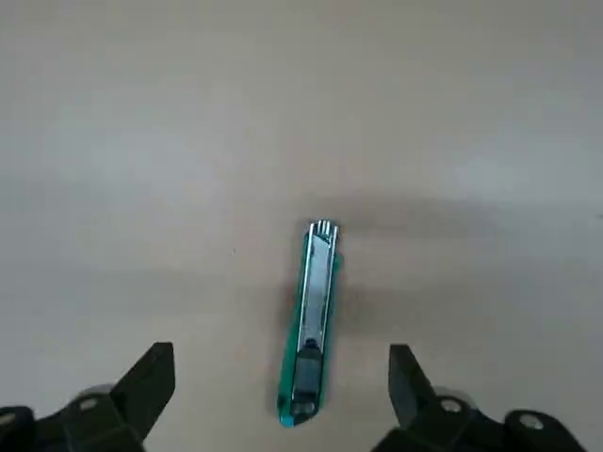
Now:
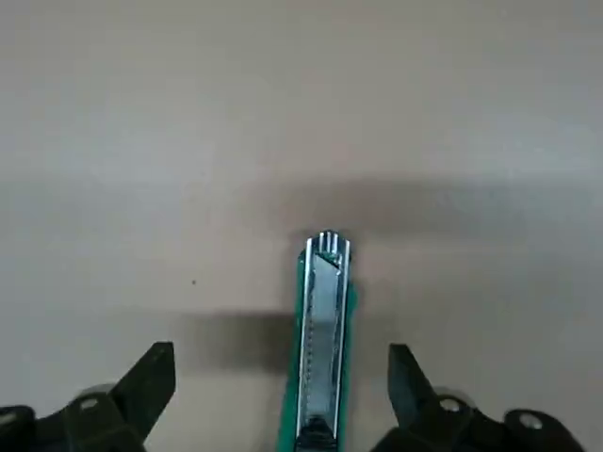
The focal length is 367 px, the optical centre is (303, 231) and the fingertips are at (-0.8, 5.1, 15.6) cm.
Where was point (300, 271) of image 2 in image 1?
[304, 248]
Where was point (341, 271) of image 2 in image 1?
[330, 246]
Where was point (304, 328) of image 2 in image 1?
[305, 292]
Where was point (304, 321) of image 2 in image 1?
[305, 287]
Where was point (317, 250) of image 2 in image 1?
[316, 232]
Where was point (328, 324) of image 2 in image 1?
[320, 287]
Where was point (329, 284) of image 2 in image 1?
[323, 257]
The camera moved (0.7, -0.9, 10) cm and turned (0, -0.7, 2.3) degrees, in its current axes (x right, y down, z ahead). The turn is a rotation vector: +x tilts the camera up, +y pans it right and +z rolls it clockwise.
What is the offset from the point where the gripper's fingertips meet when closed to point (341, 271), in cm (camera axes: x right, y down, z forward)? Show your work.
Match in image 1: (330, 246)
Lens distortion: small
Corrected for the turn = (330, 246) rotated by (0, 0.7, -2.3) degrees = (335, 245)
Shift in y = 245 - 271 = -26 px
Pixels from centre = 245 - 231 = 14 px
Depth = (focal length * move down - pixels from centre * move ahead) / shift = (367 * (-0.9) - 14 * 10) / (-26) = (-330.3 - 140) / (-26) = -470.3 / (-26) = 18.1 cm
Right of the camera = (x - centre x) * depth / focal length = (341 - 303) * 18.1 / 367 = 1.9 cm
Down from the camera = (y - centre y) * depth / focal length = (271 - 231) * 18.1 / 367 = 2.0 cm
Offset = (right, down, depth) - fingertips = (1.9, 2.0, 18.1) - (-0.8, 5.1, 15.6) = (2.7, -3.1, 2.5) cm
Would the fingertips close on that exact spot? no
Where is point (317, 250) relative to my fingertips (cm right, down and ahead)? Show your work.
Match in image 1: (316, 232)
Lens distortion: small, but the parallax is too slight for a reliable depth
Depth ≈ 17.7 cm
Right of the camera = (x - centre x) * depth / focal length = (317 - 303) * 17.7 / 367 = 0.7 cm
Down from the camera = (y - centre y) * depth / focal length = (250 - 231) * 17.7 / 367 = 0.9 cm
Offset = (right, down, depth) - fingertips = (0.7, 0.9, 17.7) - (-0.8, 5.1, 15.6) = (1.5, -4.2, 2.1) cm
Would the fingertips close on that exact spot? no
